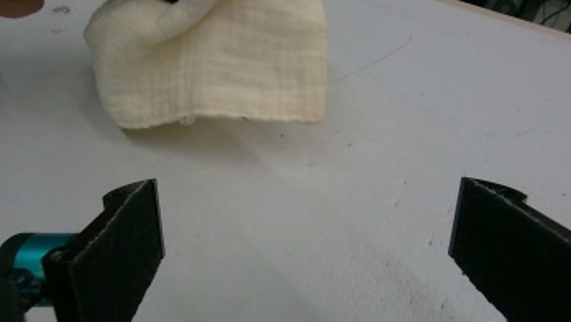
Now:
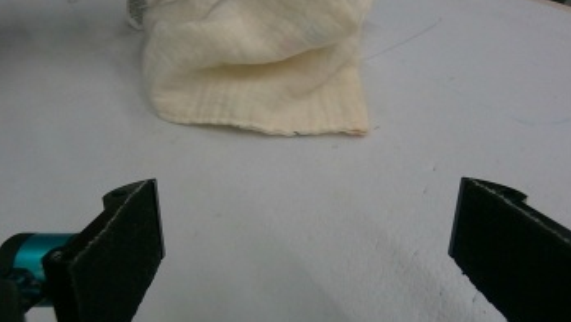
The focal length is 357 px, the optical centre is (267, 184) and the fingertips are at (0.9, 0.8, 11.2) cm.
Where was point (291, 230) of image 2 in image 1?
[268, 246]
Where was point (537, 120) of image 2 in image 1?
[501, 132]
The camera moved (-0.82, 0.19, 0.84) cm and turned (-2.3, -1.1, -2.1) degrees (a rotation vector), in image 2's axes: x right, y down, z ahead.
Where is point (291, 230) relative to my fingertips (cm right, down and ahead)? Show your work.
In image 1: (268, 246)
Lens distortion: small
Without the rotation = (268, 246) rotated by (2.3, 1.1, 2.1) degrees = (273, 231)
Disparity in x = 273 − 291 = -18 px
Pixels from centre = 273 − 267 = 6 px
Depth = (focal length × move right − pixels from centre × move ahead) ÷ disparity = (357 × (-0.82) − 6 × 0.84) ÷ (-18) = (-292.74 − 5.04) ÷ (-18) = -297.78 ÷ (-18) = 16.5 cm
Right of the camera = (x − centre x) × depth ÷ focal length = (291 − 267) × 16.5 ÷ 357 = 1.1 cm
Down from the camera = (y − centre y) × depth ÷ focal length = (230 − 184) × 16.5 ÷ 357 = 2.1 cm
Offset = (right, down, depth) − fingertips = (1.1, 2.1, 16.5) − (0.9, 0.8, 11.2) = (0.2, 1.3, 5.3) cm
Would closing now pinch that exact spot? no
